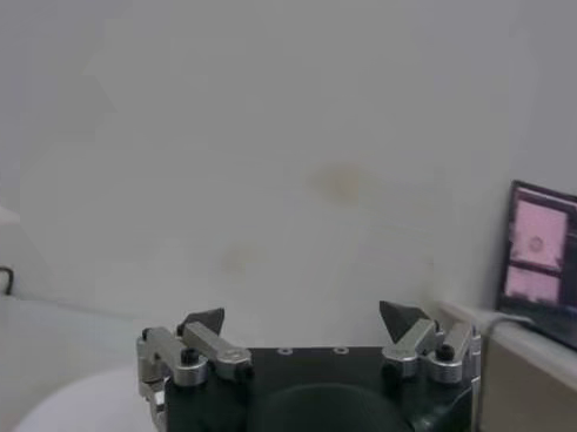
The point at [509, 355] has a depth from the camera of 53.6cm.
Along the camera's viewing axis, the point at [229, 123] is 67.9cm out.
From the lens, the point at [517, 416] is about 51.5cm away.
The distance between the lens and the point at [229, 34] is 66.9cm.
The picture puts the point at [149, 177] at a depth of 66.5cm.
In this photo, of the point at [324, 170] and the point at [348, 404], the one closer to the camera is the point at [348, 404].
